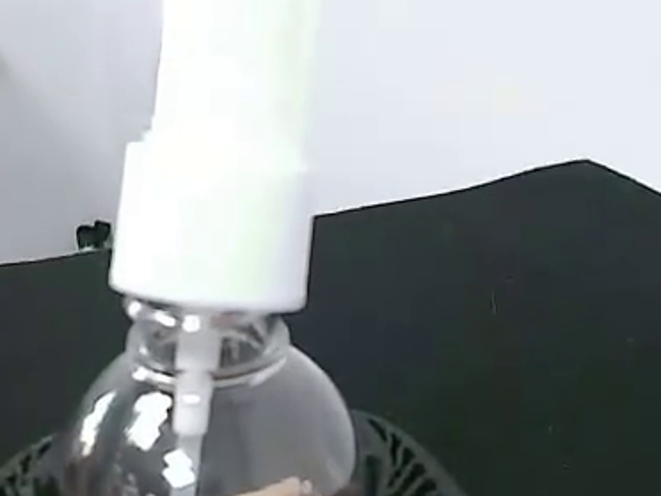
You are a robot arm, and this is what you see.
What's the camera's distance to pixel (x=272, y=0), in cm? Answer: 9.4
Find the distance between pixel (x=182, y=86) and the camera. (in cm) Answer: 9.5
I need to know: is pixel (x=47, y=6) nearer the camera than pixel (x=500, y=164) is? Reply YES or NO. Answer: NO.
